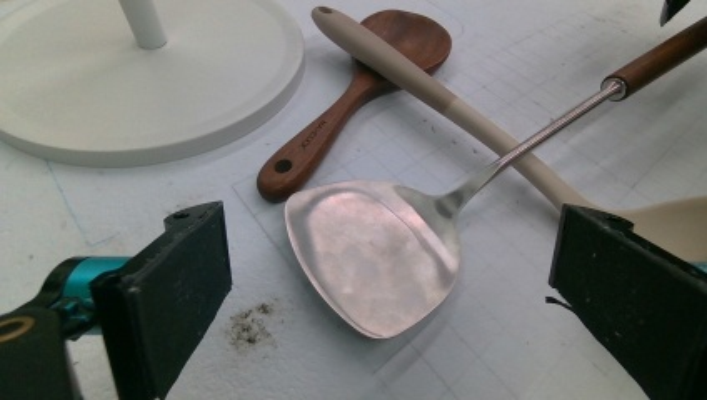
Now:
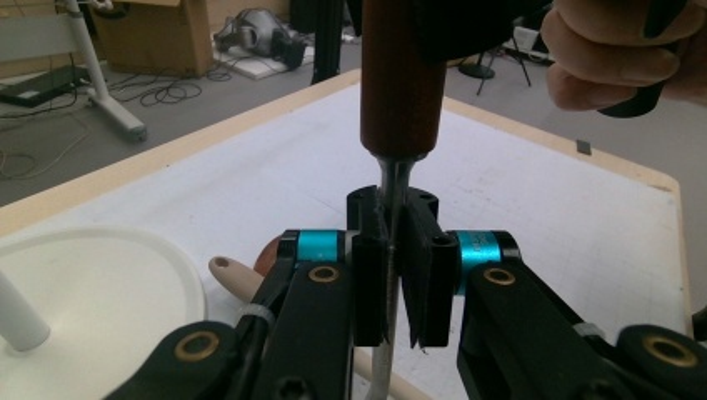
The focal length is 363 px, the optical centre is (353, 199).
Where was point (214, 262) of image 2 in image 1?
[317, 9]
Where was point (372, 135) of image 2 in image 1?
moved
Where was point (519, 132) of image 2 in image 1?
out of view
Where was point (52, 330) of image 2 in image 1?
[168, 42]
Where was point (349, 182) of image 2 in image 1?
out of view
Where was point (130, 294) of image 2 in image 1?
[236, 30]
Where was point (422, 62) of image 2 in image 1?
out of view
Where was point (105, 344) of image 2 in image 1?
[213, 59]
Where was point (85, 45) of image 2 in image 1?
out of view
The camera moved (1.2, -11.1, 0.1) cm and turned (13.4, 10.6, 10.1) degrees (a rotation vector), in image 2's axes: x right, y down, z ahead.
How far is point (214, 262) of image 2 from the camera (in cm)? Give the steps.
In image 1: (317, 9)
Lens distortion: small
Corrected for the turn = (317, 9) rotated by (-13.4, -10.6, -10.1) degrees = (229, 116)
Parallax in y = 116 - 262 = -146 px
Pixels from centre = 116 - 199 = -83 px
Depth = (focal length * move down - pixels from centre * move ahead) / parallax = (363 * (-11.1) - (-83) * 0.1) / (-146) = (-4029.3 - (-8.3)) / (-146) = -4021 / (-146) = 27.5 cm
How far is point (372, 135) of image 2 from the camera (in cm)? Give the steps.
In image 1: it moved, so can't triangulate
Depth by eye: about 8.7 cm
